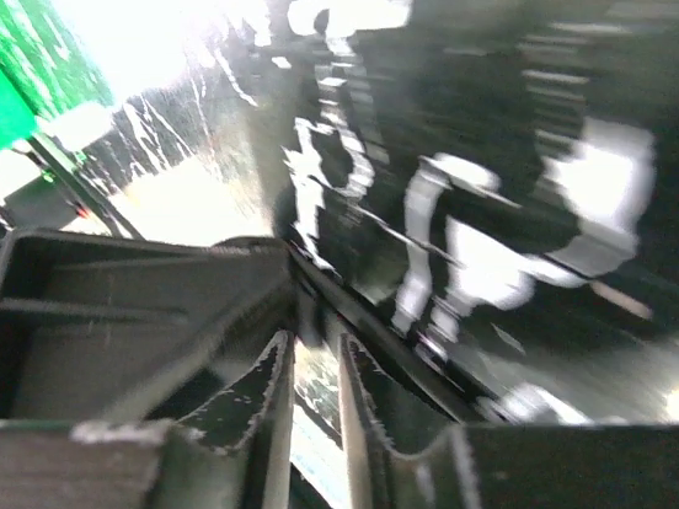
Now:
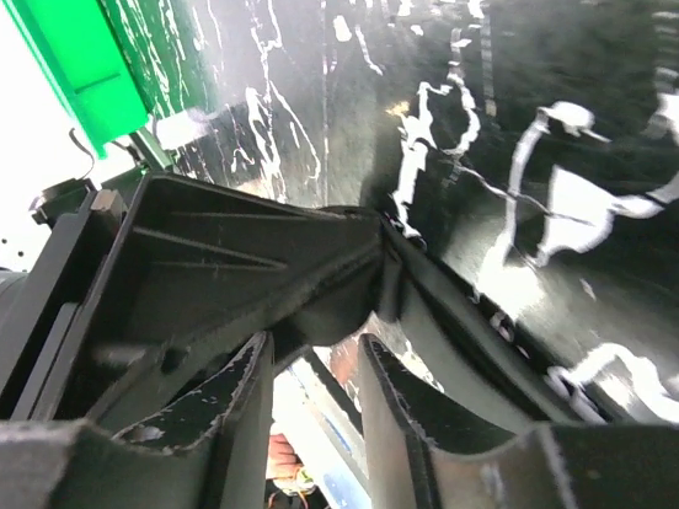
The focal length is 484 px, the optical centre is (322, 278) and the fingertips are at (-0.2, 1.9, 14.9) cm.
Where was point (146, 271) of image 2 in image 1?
[28, 342]
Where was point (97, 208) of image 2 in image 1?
out of view
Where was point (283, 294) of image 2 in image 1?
[186, 354]
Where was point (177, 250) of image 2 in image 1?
[58, 319]
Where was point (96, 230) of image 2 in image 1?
out of view
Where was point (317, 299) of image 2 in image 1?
[227, 348]
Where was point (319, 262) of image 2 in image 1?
[223, 309]
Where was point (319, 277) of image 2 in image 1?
[224, 327]
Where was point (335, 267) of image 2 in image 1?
[241, 313]
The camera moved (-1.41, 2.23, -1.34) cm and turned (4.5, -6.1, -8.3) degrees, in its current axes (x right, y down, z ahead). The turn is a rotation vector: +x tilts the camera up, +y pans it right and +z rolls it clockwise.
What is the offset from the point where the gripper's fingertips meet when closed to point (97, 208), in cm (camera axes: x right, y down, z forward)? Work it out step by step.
In image 1: out of view, so can't triangulate
Depth: about 15.5 cm
Right of the camera = (x - centre x) * depth / focal length = (97 - 322) * 15.5 / 484 = -7.2 cm
Down from the camera = (y - centre y) * depth / focal length = (208 - 278) * 15.5 / 484 = -2.2 cm
From the fingertips = (right, down, depth) - fingertips = (-7.2, -2.2, 15.5) - (-0.2, 1.9, 14.9) = (-7.0, -4.1, 0.6) cm
If I closed now, would that point be between the fingertips? no
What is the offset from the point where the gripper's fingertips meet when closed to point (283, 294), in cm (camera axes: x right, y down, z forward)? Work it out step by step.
In image 1: (186, 354)
Lens distortion: small
With the camera's turn undone = (186, 354) rotated by (-4.5, 6.1, 8.3) degrees = (226, 374)
Disparity in y = 374 - 294 = 80 px
Pixels from centre = 374 - 278 = 96 px
Depth = (focal length * move down - pixels from centre * move ahead) / disparity = (484 * 2.23 - 96 * (-1.34)) / 80 = (1079.32 - (-128.64)) / 80 = 1207.96 / 80 = 15.1 cm
Right of the camera = (x - centre x) * depth / focal length = (283 - 322) * 15.1 / 484 = -1.2 cm
Down from the camera = (y - centre y) * depth / focal length = (294 - 278) * 15.1 / 484 = 0.5 cm
From the fingertips = (right, down, depth) - fingertips = (-1.2, 0.5, 15.1) - (-0.2, 1.9, 14.9) = (-1.0, -1.4, 0.2) cm
If I closed now, would that point be between the fingertips? maybe
